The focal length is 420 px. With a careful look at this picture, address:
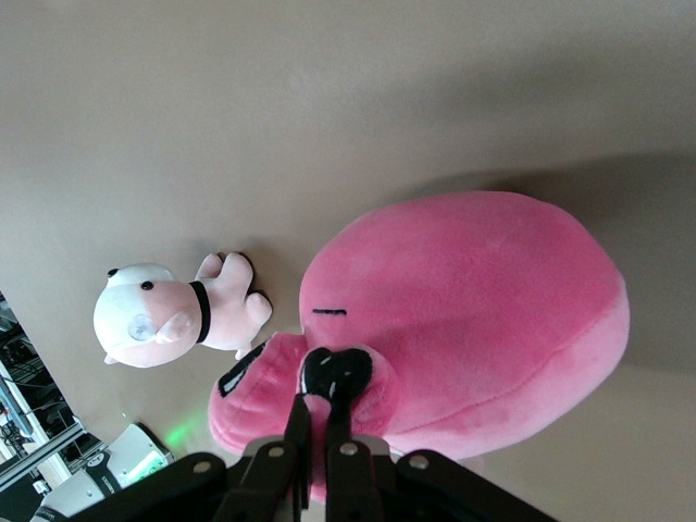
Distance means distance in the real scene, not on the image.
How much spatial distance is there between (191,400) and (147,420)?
342 mm

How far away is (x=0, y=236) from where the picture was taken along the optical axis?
1.131 metres

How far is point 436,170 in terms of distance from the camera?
0.331m

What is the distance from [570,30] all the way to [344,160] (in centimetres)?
19.4

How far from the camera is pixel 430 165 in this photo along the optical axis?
1.093 ft

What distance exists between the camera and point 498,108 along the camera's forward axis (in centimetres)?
28.6

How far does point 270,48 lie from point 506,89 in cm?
21.2

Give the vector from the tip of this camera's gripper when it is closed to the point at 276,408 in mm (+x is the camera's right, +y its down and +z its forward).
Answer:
(-19, 0, 8)

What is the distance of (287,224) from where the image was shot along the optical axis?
45.5cm

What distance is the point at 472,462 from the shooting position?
0.451 m

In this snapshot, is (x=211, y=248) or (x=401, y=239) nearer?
(x=401, y=239)

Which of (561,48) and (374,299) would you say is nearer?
(374,299)

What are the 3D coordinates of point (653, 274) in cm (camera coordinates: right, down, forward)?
(20.0, 0.8, 27.6)

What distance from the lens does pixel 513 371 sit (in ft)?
0.605

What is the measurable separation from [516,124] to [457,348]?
0.579 feet

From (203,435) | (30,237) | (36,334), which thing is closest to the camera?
(203,435)

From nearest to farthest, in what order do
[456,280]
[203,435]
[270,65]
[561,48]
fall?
[456,280] < [561,48] < [270,65] < [203,435]

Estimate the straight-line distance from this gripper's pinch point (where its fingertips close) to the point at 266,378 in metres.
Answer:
0.031

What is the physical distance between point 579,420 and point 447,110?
27.9cm

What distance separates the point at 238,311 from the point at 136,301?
0.385 feet

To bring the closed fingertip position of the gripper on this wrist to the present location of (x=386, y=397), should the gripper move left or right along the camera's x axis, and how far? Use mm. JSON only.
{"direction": "right", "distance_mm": 24}

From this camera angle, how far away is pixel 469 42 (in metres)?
0.279

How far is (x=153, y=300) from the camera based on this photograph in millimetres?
428

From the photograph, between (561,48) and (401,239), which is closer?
(401,239)

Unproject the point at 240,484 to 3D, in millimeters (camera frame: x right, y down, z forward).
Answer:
(-26, 53, 100)

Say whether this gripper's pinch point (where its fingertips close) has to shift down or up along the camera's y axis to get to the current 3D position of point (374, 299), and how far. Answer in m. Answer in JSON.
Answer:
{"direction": "up", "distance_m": 0.042}

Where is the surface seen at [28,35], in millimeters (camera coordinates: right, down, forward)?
(-458, -324, 595)
